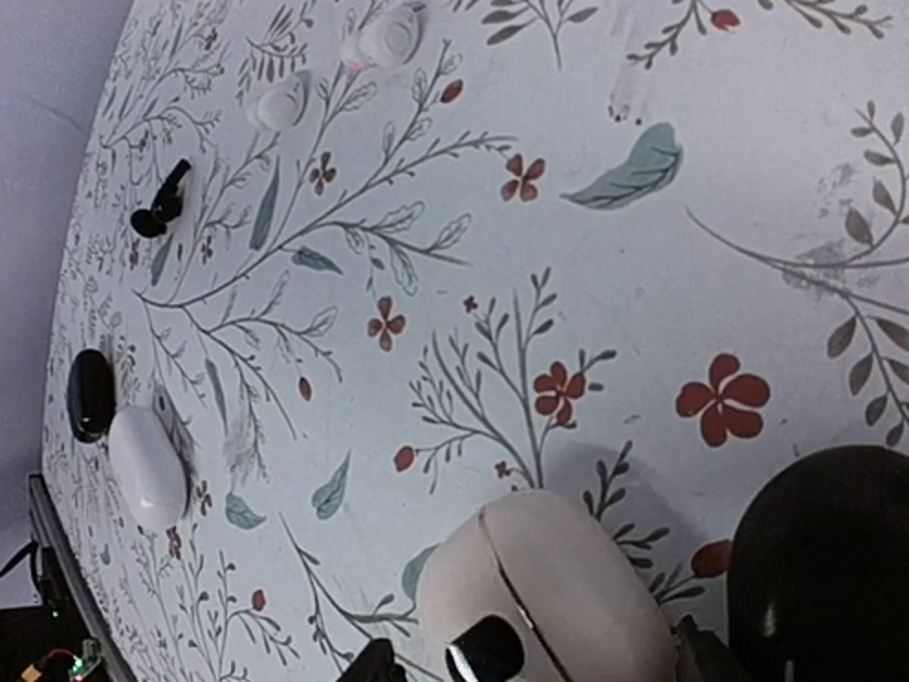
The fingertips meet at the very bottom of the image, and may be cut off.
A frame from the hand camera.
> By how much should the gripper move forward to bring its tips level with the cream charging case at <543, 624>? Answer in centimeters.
0.7 centimeters.
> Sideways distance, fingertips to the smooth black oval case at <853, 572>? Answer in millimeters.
42 millimeters right.
